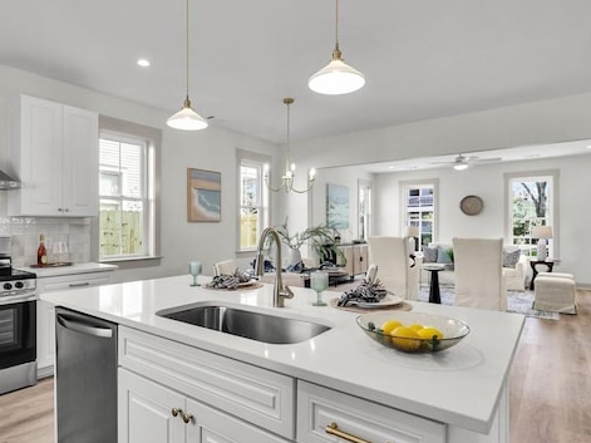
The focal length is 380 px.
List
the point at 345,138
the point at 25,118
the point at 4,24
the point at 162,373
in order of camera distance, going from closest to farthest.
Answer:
the point at 162,373 < the point at 4,24 < the point at 25,118 < the point at 345,138

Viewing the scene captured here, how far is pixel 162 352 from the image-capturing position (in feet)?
4.58

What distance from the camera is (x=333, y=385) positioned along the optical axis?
0.96 m

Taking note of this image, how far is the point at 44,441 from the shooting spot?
214 centimetres

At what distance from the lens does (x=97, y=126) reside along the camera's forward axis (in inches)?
142

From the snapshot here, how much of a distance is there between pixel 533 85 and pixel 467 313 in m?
3.36

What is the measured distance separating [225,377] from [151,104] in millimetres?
3959

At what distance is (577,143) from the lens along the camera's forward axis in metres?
6.46

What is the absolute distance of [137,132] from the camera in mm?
4307

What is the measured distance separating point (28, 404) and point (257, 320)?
2.10 metres

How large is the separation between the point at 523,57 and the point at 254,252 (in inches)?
166

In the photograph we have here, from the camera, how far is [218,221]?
17.7 ft

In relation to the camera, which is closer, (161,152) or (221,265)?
(221,265)

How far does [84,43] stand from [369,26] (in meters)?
2.18

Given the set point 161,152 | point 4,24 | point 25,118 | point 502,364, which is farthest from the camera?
point 161,152

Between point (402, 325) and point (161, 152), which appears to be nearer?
point (402, 325)

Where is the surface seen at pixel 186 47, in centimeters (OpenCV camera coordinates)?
(-88, -139, 305)

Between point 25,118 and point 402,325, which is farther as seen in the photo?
point 25,118

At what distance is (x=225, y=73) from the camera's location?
3.61m

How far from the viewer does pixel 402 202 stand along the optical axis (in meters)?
9.82

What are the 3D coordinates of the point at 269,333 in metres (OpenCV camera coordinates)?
(-0.12, 0.51, 1.73)

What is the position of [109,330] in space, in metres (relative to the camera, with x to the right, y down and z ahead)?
(-0.80, 0.47, 1.59)

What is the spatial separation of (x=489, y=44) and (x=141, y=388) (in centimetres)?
342
